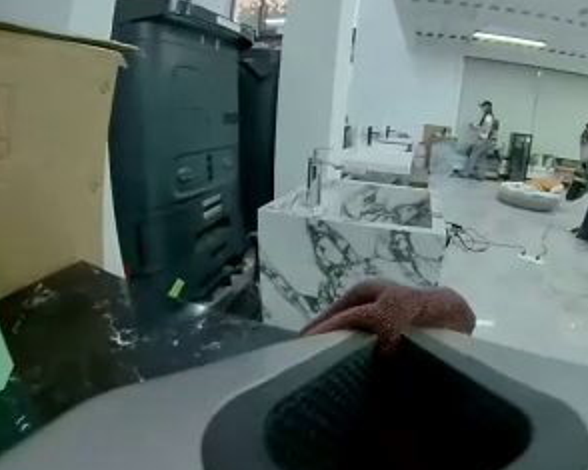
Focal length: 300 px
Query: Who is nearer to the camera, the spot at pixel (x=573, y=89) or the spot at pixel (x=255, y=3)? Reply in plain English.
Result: The spot at pixel (x=573, y=89) is in front.
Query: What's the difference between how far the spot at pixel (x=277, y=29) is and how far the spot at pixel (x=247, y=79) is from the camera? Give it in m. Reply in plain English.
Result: Estimated 4.76 meters.
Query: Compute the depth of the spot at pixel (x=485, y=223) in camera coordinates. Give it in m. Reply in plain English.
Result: Approximately 2.86 meters.
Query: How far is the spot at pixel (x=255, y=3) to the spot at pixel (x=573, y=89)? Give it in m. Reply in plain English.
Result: approx 7.35 meters
